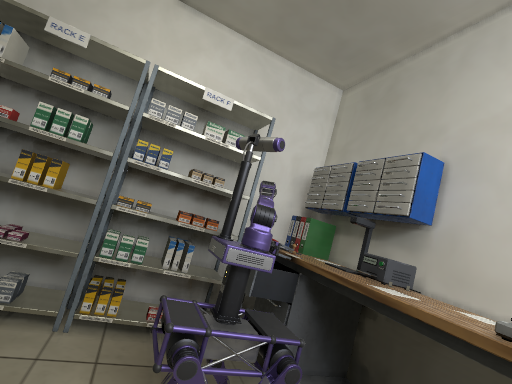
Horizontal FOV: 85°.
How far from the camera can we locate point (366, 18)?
2098 mm

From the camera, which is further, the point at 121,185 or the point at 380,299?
the point at 121,185

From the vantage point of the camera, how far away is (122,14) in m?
2.284

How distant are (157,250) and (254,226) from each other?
4.664ft

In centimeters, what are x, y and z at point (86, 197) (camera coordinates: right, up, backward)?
(-113.9, -3.7, -187.4)

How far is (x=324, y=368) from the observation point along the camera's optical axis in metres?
1.851

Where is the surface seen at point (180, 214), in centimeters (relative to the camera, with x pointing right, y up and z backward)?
(-56.6, -16.9, -208.9)

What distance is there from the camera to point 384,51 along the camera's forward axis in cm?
237.6

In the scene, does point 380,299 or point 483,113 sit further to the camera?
point 483,113

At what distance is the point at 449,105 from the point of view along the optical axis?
6.185 feet

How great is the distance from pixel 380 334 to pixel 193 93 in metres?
2.223

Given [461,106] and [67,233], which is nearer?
[461,106]

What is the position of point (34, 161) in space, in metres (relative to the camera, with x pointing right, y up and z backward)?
(-1.398, 0.192, -1.759)

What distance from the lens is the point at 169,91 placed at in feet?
7.706

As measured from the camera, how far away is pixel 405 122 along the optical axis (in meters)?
2.186

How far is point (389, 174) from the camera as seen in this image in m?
1.892

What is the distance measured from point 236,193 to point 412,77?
6.109ft

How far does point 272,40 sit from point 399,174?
68.30 inches

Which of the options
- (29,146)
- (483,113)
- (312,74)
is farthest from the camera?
(312,74)

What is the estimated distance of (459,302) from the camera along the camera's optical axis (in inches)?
58.48

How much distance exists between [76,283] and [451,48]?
10.736 feet

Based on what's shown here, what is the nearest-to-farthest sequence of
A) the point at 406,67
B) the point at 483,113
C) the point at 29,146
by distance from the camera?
the point at 483,113 → the point at 29,146 → the point at 406,67

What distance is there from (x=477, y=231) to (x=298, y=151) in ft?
5.630
